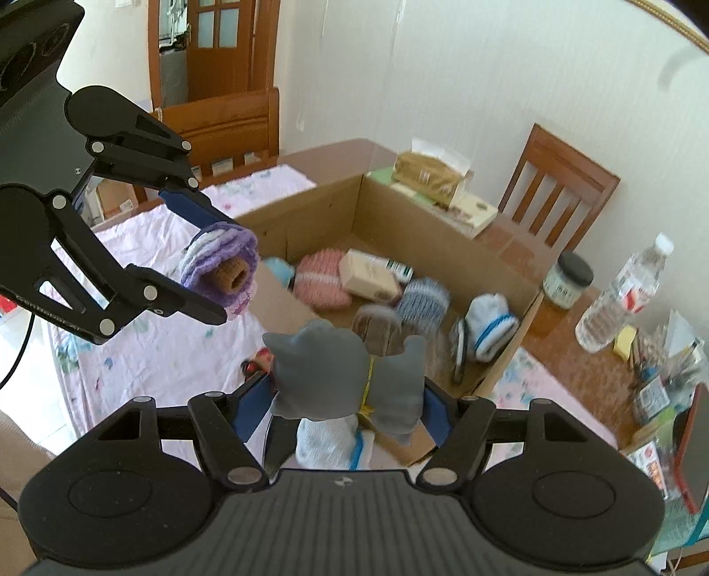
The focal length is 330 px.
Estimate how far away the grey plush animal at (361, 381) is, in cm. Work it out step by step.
True span ≈ 6.0 cm
Edge pixels: (271, 366), (423, 392)
Span in pixels = √((423 − 271)² + (392 − 366)²) = 154 px
Distance from the camera = focal length × true span ÷ span in pixels = 330 × 6.0 ÷ 154 = 12.9 cm
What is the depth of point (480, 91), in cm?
104.0
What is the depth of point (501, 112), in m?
1.032
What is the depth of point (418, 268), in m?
0.436
